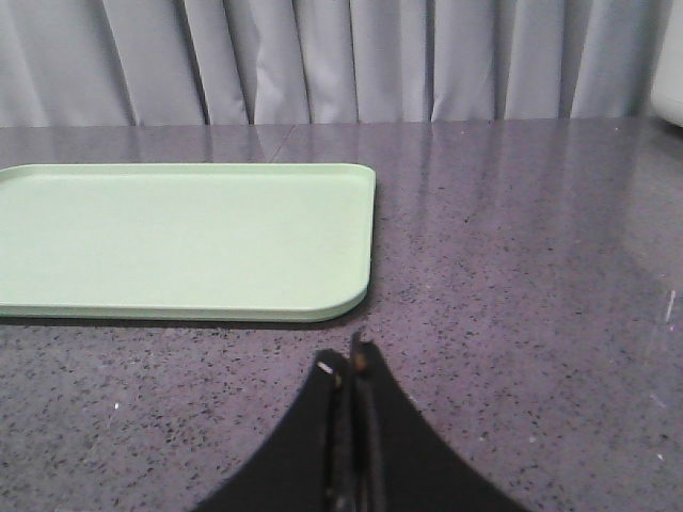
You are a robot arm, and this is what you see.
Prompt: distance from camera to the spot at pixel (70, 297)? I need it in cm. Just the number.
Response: 31.9

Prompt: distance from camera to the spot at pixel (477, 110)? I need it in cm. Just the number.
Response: 72.1

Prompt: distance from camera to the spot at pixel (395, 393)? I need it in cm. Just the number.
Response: 9.1

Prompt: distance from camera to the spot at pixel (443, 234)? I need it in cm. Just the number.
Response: 38.9

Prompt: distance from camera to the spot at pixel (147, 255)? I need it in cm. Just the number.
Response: 36.7

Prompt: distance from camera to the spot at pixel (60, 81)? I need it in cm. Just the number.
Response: 74.7

